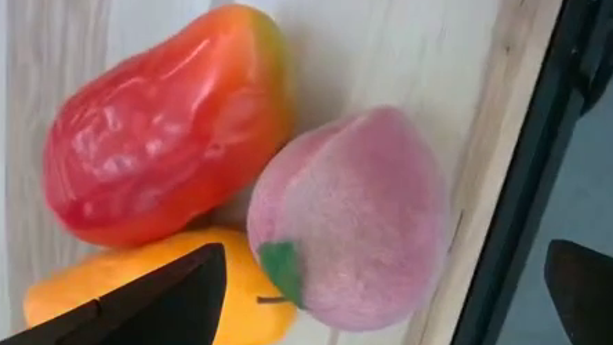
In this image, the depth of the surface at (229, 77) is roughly 6 inches.
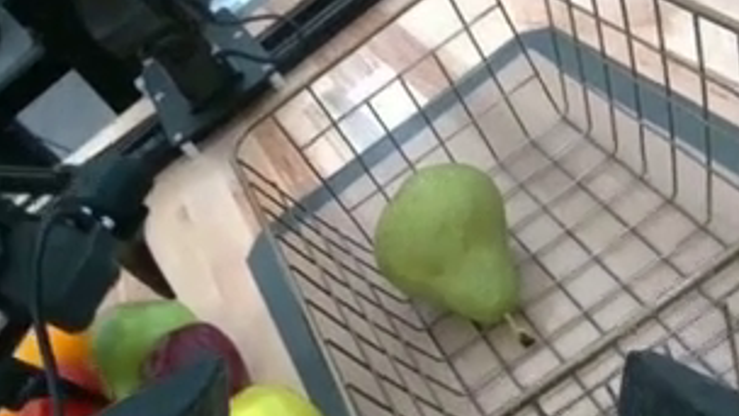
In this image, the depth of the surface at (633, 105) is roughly 20 inches.
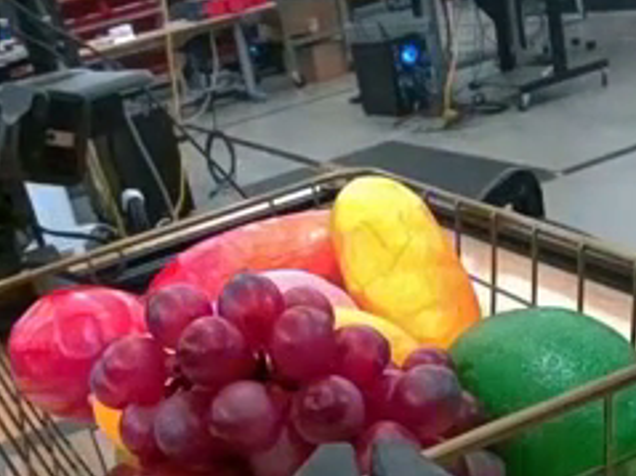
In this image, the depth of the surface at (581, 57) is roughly 218 inches.
